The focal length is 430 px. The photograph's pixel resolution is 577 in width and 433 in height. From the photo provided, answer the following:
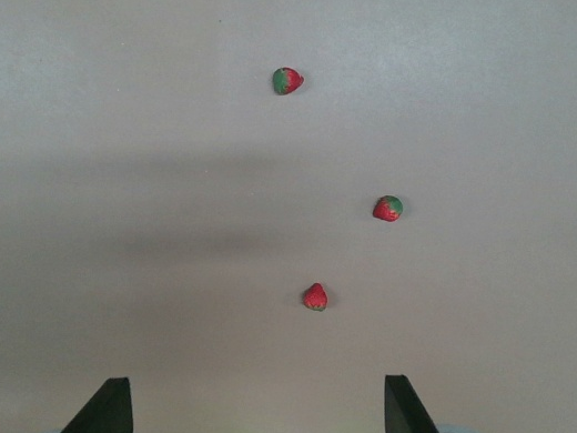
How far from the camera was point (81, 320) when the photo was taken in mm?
642

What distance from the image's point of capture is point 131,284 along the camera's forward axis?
2.042ft

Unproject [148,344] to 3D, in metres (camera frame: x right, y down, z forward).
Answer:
(-0.214, 0.196, 0.648)

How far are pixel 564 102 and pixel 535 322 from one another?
30.1 centimetres

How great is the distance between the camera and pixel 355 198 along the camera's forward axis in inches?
22.48

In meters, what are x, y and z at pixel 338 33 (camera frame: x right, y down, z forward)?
(0.060, -0.219, 0.518)

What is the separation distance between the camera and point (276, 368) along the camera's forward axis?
2.126ft

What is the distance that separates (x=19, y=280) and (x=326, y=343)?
46.6 centimetres

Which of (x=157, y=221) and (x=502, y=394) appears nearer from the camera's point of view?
(x=157, y=221)

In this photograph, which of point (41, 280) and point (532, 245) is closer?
point (532, 245)

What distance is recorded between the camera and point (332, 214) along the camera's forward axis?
1.899ft

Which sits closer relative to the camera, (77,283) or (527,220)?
(527,220)

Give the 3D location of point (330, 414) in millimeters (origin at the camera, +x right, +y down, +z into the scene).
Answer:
(65, 311, 666)

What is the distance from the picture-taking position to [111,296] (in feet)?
2.065

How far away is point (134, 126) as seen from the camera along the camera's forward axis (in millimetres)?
561

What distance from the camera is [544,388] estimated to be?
632mm

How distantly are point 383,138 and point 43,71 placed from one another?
1.451 feet

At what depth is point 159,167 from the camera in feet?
1.883

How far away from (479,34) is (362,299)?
0.368 metres

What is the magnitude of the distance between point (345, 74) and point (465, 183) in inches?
8.21

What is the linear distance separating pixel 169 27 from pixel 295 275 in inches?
14.18
